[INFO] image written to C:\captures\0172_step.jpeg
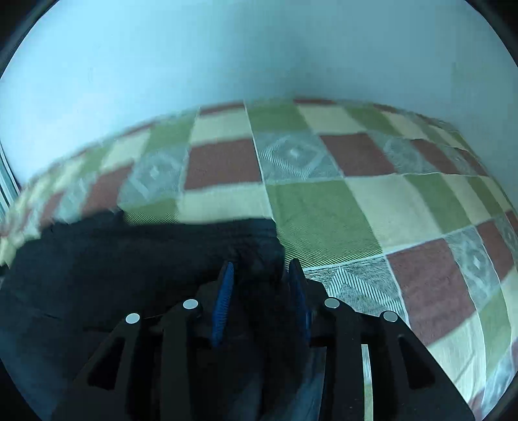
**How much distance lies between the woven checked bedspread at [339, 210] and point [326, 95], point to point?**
Somewhere around 360 mm.

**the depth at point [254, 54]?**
Its depth is about 323 mm.

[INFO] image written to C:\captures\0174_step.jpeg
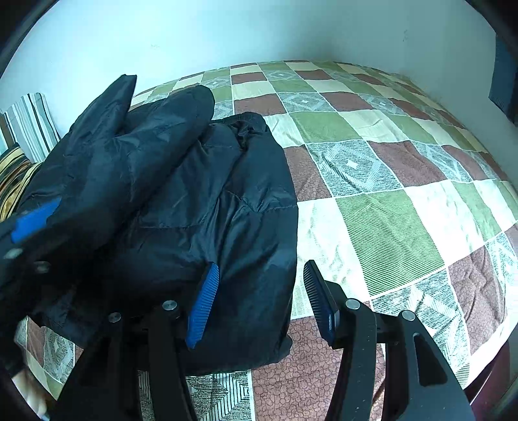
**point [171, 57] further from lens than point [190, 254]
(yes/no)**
Yes

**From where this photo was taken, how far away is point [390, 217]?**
I'd estimate 177 mm.

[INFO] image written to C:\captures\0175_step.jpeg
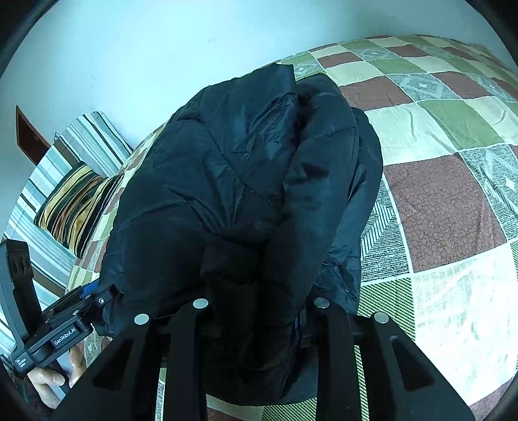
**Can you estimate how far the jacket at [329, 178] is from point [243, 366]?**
Roughly 108 mm.

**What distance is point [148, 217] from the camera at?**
I'd estimate 122 mm.

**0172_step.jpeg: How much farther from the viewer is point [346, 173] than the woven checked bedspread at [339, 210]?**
By about 34 mm.

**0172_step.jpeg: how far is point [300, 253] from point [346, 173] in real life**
~129 mm

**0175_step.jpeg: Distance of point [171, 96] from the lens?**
Roughly 708 mm.

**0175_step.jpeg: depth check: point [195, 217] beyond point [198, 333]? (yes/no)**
Yes

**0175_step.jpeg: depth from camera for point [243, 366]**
It's about 76 mm away.

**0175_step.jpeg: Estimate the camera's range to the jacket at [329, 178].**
The depth is 105 mm.

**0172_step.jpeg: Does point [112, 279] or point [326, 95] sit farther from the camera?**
Looks like point [326, 95].

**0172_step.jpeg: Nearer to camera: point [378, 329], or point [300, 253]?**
Going with point [378, 329].

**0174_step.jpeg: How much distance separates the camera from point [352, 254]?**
I'd say 160 mm.

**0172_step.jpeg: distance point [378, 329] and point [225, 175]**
It's about 219 mm.

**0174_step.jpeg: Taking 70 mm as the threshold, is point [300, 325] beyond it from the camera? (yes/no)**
Yes

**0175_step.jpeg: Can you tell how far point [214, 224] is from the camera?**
122 mm or so.

